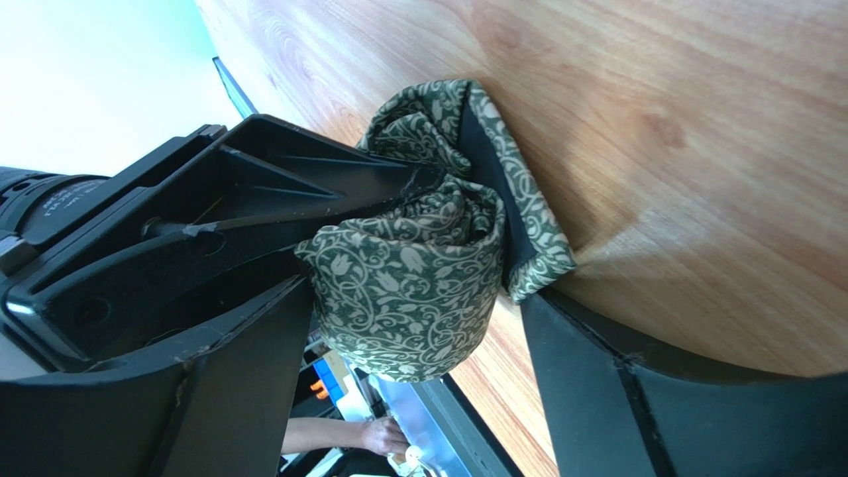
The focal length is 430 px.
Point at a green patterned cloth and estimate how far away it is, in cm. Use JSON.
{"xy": [407, 264], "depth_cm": 11.7}
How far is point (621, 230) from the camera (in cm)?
10.2
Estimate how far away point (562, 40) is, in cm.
9.1
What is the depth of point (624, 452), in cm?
7.5
